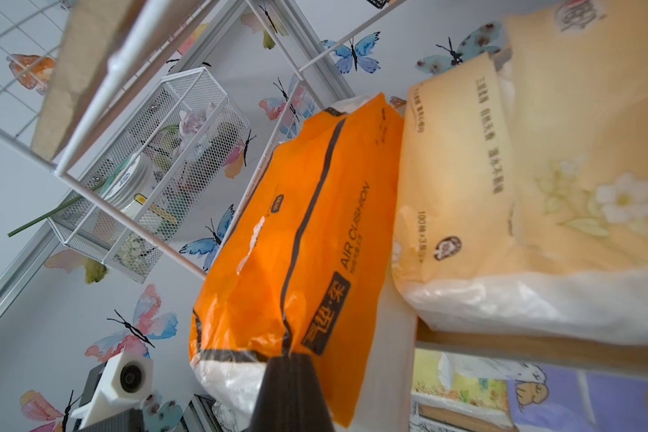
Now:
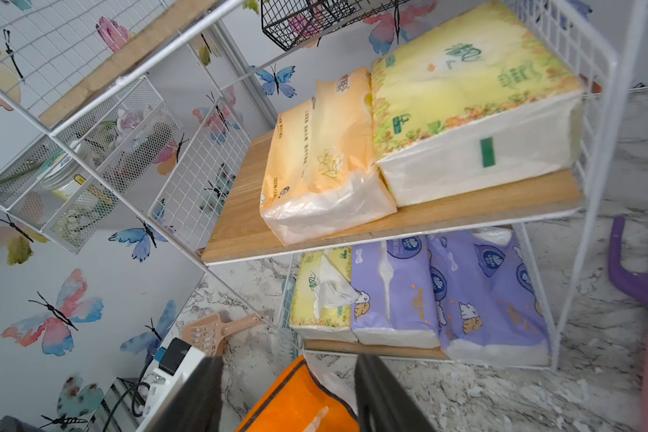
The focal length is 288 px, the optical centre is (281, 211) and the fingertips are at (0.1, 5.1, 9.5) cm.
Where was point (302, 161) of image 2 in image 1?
[491, 187]
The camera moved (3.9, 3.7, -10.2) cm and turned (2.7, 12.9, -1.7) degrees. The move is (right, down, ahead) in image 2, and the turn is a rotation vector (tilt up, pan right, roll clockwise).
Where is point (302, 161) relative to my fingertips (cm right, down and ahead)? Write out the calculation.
Match in image 1: (491, 187)
Lens distortion: small
Without the rotation = (491, 187) rotated by (-2.7, -12.9, 1.7) degrees = (404, 207)
Parallax in x = 404 - 302 = 102 px
Pixels from centre = 404 - 281 = 123 px
Depth = (focal length * move right - pixels from centre * move ahead) / parallax = (288 * 3.9 - 123 * (-10.2)) / 102 = (1123.2 - (-1254.6)) / 102 = 2377.8 / 102 = 23.3 cm
Right of the camera: about 1.8 cm
Down from the camera: about -3.7 cm
Offset = (right, down, depth) - fingertips = (1.8, -3.7, 23.3) - (0.1, 5.1, 9.5) = (1.7, -8.8, 13.8) cm
Between the fingers? no
